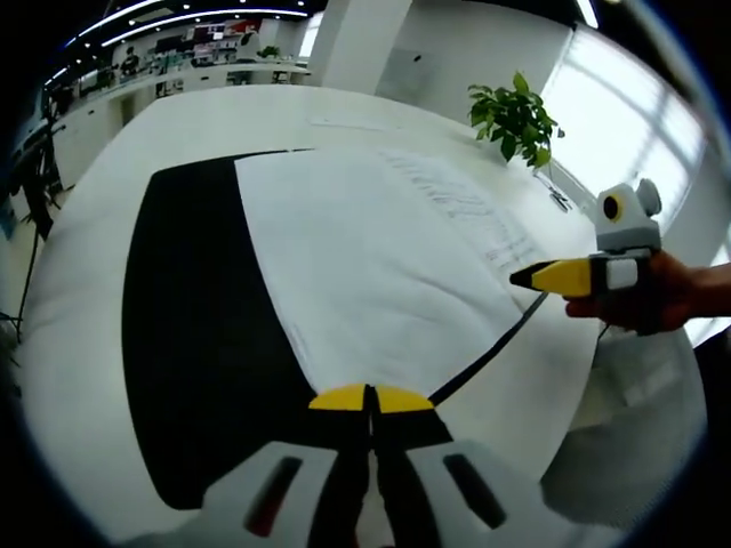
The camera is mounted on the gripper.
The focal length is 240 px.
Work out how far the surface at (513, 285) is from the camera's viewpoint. about 21.4 cm
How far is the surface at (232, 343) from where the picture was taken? about 11.7 cm
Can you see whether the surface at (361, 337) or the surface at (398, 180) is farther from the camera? the surface at (398, 180)
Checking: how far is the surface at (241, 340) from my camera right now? about 11.9 cm
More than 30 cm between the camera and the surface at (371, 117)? yep
